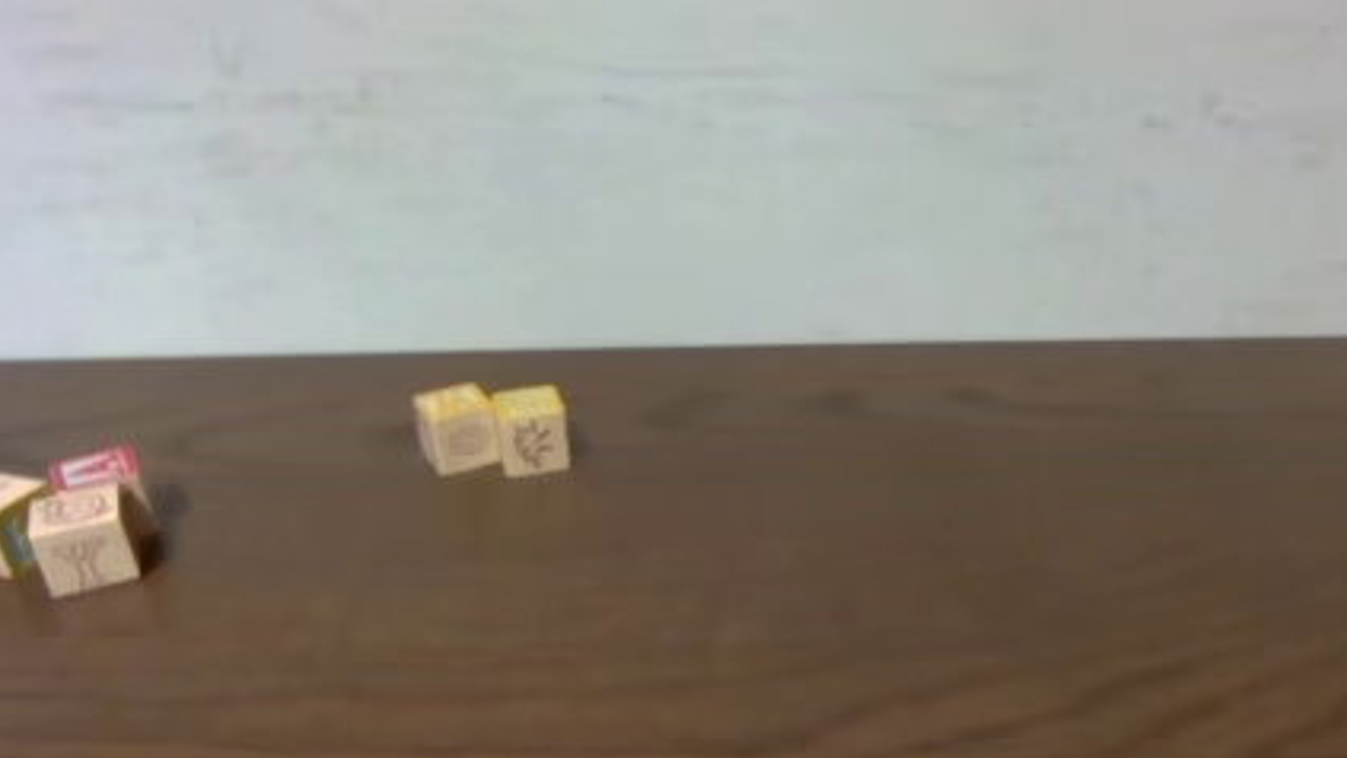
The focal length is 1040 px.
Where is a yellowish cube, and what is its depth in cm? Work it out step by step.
Position in the image: (527, 406)
Opposite edges: (528, 390), (538, 473)
Size in the image = sqrt((538 - 528)^2 + (473 - 390)^2) = 84 px
Actual size: about 3.7 cm
Distance = focal length * actual size / size in the image = 1040 * 3.7 / 84 = 45.8 cm
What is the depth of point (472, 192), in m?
0.547
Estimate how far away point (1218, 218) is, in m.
0.586
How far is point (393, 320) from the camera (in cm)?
58.0
